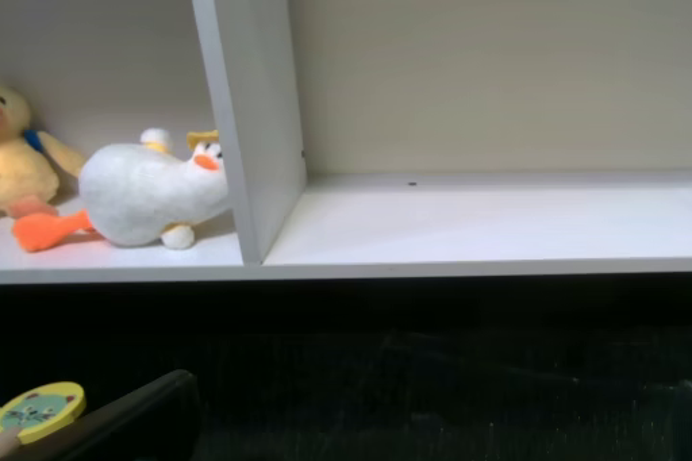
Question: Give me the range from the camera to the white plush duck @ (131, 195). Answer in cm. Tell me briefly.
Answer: From where the picture was taken, the white plush duck @ (131, 195) is about 31.1 centimetres away.

